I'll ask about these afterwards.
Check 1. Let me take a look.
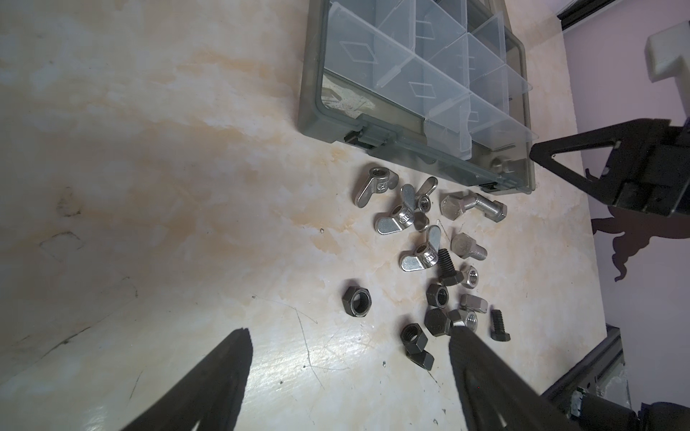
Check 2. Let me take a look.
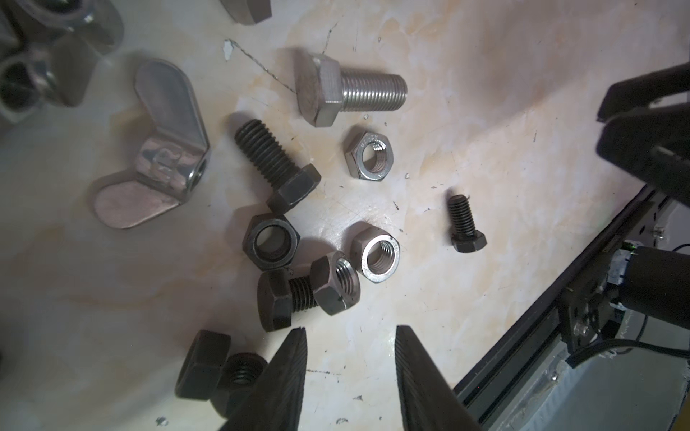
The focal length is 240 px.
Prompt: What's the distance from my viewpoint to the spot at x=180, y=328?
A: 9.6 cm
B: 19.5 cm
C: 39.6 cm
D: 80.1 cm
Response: A

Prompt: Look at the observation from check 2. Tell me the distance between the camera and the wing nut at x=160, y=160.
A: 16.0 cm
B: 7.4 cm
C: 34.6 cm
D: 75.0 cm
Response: B

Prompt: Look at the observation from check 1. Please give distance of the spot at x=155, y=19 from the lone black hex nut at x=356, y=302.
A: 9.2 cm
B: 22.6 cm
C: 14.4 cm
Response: B

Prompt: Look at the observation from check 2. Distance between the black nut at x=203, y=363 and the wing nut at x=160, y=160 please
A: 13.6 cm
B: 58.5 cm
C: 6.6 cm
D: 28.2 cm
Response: C

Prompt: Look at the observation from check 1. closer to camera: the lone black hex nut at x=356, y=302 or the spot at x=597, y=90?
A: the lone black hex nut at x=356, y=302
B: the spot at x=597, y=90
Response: A

